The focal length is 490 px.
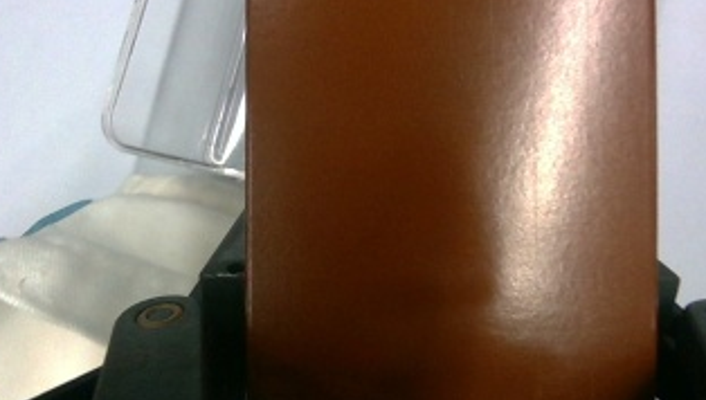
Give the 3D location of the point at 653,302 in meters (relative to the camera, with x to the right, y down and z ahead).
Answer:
(0.042, 0.014, 0.067)

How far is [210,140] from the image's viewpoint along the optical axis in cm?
24.2

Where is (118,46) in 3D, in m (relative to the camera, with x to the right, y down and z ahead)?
(-0.118, -0.078, 0.252)

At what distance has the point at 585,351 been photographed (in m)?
0.067

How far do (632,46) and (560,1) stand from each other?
0.012m

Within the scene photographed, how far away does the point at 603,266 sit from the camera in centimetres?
6.7

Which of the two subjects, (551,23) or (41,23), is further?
(41,23)

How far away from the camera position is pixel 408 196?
2.68 inches

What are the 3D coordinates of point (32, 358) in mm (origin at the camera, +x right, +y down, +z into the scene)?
(-131, 65, 201)

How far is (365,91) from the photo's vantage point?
0.225ft

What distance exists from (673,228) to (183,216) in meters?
0.205

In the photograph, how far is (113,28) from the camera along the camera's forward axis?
0.253 metres

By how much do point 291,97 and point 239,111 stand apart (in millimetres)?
181

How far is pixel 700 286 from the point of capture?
0.208 m

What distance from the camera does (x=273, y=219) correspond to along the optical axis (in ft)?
0.228

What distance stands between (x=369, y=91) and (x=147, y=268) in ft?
0.333

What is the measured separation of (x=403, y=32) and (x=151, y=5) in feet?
0.738

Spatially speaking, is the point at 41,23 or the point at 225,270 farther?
the point at 41,23

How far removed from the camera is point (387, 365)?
0.068 metres

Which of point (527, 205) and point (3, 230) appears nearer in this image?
point (527, 205)
